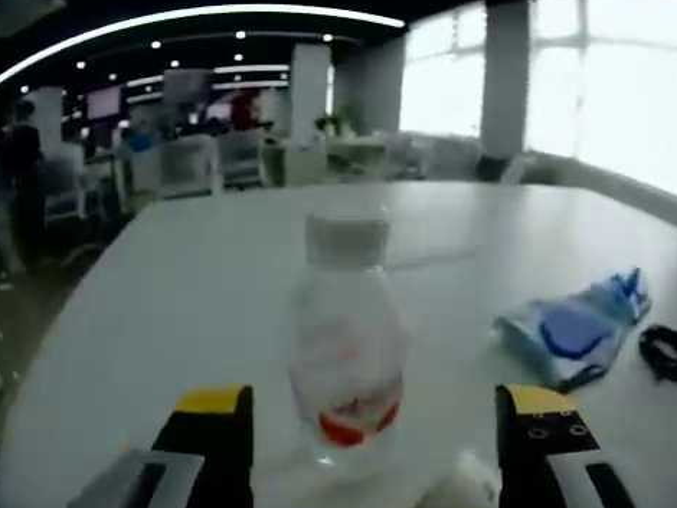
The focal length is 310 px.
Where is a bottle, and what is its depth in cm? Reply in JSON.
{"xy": [349, 331], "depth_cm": 12.1}
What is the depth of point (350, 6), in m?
3.35
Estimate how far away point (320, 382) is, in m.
0.12
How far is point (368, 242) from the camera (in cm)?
10.7
